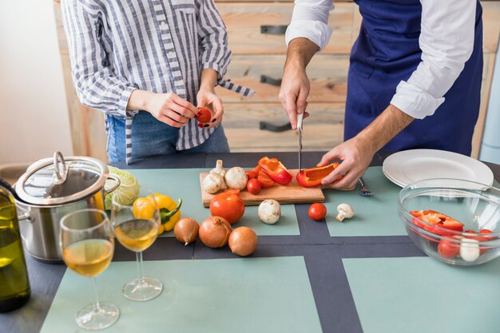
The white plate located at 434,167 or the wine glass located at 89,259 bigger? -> white plate
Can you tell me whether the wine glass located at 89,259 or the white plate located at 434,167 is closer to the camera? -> wine glass
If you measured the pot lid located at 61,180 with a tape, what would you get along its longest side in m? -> 0.19
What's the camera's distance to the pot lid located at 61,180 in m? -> 1.64
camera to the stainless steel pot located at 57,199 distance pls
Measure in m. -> 1.59
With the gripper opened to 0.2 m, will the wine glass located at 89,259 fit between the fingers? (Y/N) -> Y
